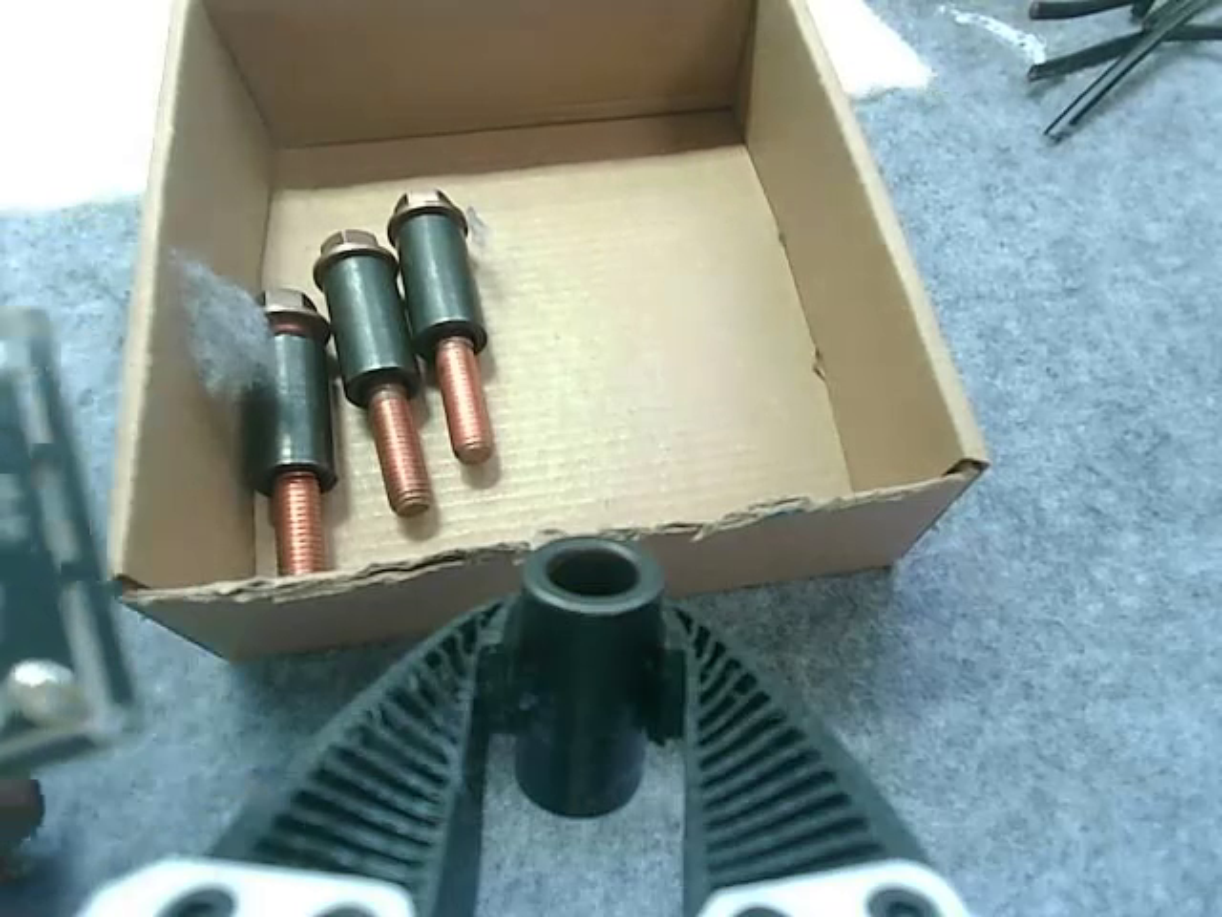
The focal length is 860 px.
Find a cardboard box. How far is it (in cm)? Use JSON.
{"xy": [722, 386], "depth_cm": 22.0}
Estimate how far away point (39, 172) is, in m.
0.244
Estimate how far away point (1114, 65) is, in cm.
27.6
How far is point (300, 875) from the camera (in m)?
0.075
